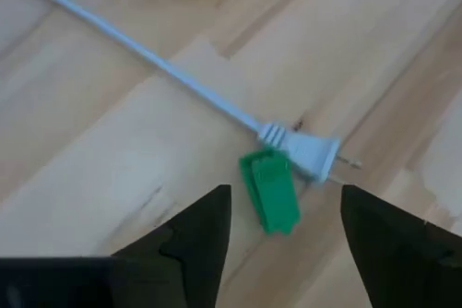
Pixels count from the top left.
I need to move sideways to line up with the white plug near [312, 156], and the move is 0.015 m to the right.
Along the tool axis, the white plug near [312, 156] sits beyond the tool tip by 0.038 m.
